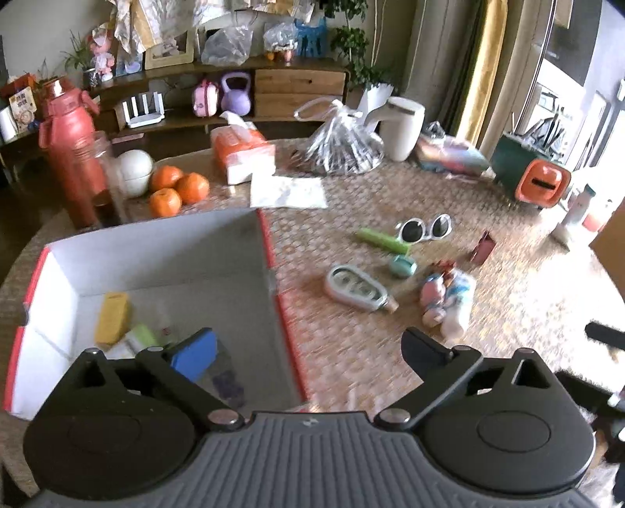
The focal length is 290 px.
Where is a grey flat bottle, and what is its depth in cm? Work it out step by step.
Pixel: (357, 288)
Edges: (325, 277), (394, 300)
Apparent span = sqrt((394 - 325)^2 + (300 - 277)^2) = 73 px
Physical span: about 9.3 cm
Depth = focal length * physical span / apparent span = 290 * 9.3 / 73 = 36.9 cm
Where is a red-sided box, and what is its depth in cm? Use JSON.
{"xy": [269, 250], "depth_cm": 26.4}
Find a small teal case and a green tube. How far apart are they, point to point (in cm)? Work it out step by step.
Small teal case: at (402, 265), depth: about 38.5 cm
Green tube: at (381, 240), depth: about 42.6 cm
Offset in the image plane: about 4.1 cm
Depth offset = 42.6 - 38.5 = 4.1 cm
Total distance = sqrt(offset in the image plane^2 + depth offset^2) = sqrt(4.1^2 + 4.1^2) = 5.8 cm
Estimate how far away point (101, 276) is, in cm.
30.3
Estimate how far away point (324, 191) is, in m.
0.515
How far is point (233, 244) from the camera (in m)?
0.328
